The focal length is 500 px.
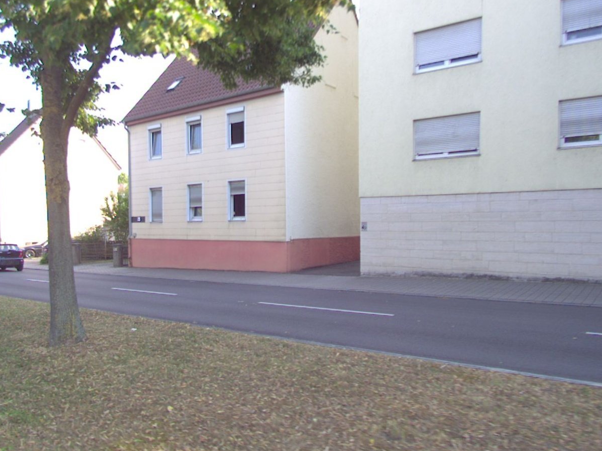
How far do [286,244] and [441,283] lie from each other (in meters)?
5.87

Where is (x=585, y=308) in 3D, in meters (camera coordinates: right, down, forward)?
(5.68, 1.64, 11.13)

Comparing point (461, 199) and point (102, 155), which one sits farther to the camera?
point (102, 155)

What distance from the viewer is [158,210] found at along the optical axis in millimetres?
22868

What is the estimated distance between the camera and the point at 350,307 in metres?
10.9

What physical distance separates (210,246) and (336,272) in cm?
544

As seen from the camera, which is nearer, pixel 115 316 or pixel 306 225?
pixel 115 316

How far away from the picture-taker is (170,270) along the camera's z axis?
72.8ft

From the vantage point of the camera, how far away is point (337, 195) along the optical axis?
22.2 metres

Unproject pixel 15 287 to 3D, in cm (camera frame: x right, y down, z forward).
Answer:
(-948, 202, 1556)

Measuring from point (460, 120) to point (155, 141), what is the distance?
1363 cm

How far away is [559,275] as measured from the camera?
14.6 m

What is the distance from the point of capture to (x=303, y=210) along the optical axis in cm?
1988

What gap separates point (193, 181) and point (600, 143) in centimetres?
1424

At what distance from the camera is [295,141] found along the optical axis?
19.5 m

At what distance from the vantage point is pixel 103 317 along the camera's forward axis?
8.39 m

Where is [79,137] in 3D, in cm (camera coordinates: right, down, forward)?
(-1813, -710, 3938)

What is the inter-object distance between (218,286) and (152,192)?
8862mm

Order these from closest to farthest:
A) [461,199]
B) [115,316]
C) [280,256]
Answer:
[115,316] → [461,199] → [280,256]

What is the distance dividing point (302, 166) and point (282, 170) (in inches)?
47.6

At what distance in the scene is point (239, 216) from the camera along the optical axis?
2286 cm

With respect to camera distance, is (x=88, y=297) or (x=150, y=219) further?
(x=150, y=219)

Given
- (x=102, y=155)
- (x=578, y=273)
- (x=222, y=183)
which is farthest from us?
(x=102, y=155)
